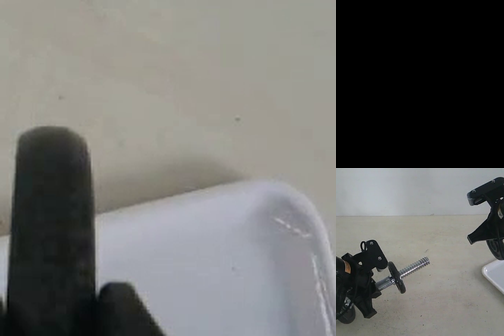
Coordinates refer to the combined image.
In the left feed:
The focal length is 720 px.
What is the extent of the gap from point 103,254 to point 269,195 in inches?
3.33

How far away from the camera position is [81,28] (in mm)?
312

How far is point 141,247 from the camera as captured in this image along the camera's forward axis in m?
0.31

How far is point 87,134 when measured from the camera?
0.31 m

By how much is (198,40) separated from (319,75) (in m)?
0.07

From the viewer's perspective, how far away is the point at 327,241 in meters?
0.36

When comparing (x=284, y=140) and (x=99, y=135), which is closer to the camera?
(x=99, y=135)

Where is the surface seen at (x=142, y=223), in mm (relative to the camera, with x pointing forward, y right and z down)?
(307, -11, 23)

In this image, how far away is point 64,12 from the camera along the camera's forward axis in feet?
1.01

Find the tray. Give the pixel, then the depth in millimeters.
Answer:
[232,291], 331 millimeters

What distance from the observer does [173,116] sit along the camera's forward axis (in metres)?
0.33

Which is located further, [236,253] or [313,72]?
[313,72]

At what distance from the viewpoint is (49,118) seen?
0.30 metres

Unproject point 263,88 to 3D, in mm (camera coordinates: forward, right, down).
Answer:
(355, 45, -38)

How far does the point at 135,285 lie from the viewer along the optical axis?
30.8cm

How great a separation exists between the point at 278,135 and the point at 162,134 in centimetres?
6.2

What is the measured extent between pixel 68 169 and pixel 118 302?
0.02m
